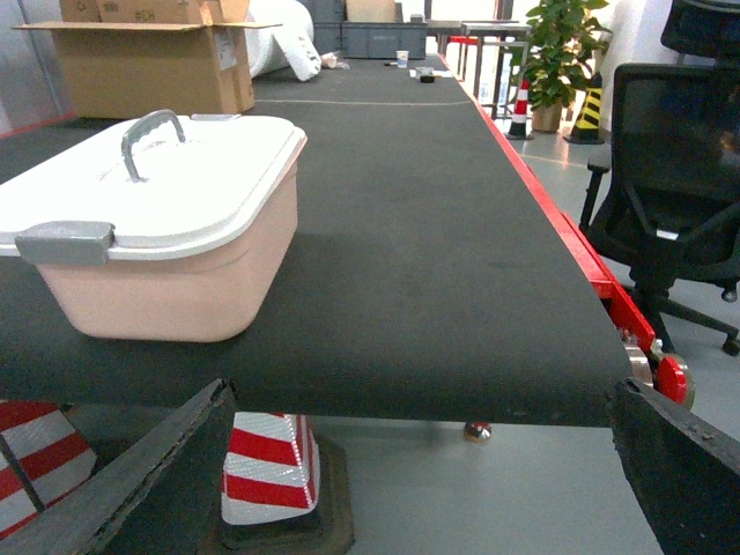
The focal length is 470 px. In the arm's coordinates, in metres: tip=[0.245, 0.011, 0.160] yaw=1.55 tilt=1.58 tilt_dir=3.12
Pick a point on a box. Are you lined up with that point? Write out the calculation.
Box: at (174, 279)
Where the gripper would land, going straight down: below the image
Offset right in the image ≈ -0.194 m
Offset up in the image ≈ 0.278 m
Image right, in the arm's axes = (cos(yaw), sin(yaw)) = (cos(1.55), sin(1.55)) = (0.021, 1.000)
Image up, in the arm's axes = (-sin(yaw), cos(yaw)) = (-1.000, 0.021)
Move = offset right * image right + offset up * image up = -0.194 * (0.021, 1.000) + 0.278 * (-1.000, 0.021) = (-0.282, -0.188) m
Goal = tip + move = (0.245, 0.011) + (-0.282, -0.188) = (-0.037, -0.177) m
Distance to move = sqrt((-0.282)^2 + (-0.188)^2) = 0.339 m
Lined up (within 0.02 m)? 0.339 >= 0.02, so no
